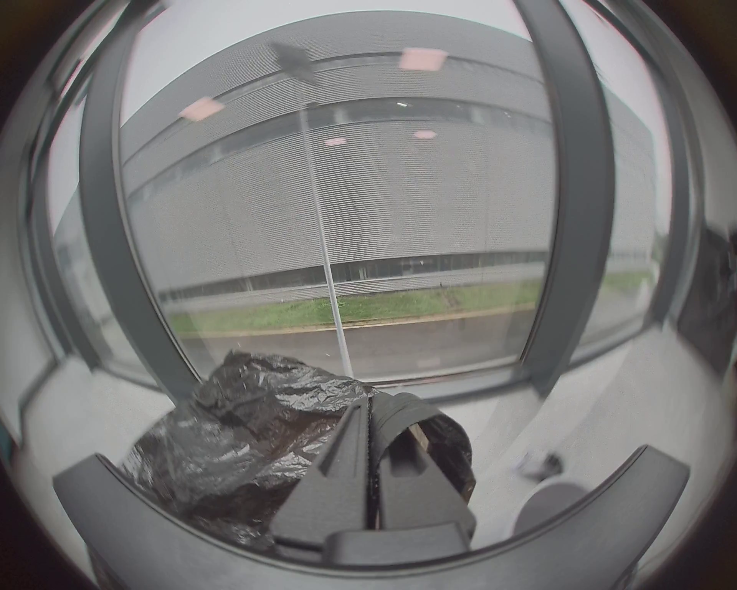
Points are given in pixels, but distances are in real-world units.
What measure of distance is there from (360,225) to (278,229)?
0.646 ft

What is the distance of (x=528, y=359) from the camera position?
0.614 m

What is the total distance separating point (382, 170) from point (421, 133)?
5.11 inches

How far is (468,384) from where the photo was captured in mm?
630

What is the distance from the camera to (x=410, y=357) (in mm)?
624

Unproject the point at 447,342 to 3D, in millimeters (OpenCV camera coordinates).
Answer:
(250, 148, 602)

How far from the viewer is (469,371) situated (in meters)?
0.667

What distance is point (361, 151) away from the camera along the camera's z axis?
391 mm

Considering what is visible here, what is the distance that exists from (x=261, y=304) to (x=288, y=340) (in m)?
0.136

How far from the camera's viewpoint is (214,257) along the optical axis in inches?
17.93

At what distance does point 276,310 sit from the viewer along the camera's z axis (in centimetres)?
53.8

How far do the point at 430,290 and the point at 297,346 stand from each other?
429 millimetres

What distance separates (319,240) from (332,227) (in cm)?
4.4

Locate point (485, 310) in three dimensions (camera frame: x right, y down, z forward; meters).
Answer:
(0.356, 0.043, 0.554)

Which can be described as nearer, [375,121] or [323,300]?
[375,121]

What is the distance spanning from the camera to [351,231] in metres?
0.458

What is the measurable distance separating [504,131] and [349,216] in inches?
18.16

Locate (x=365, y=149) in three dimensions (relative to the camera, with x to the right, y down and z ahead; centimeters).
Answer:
(-0.7, -33.1, 38.9)

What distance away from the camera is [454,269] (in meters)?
0.496

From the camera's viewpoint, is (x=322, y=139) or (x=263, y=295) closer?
(x=322, y=139)
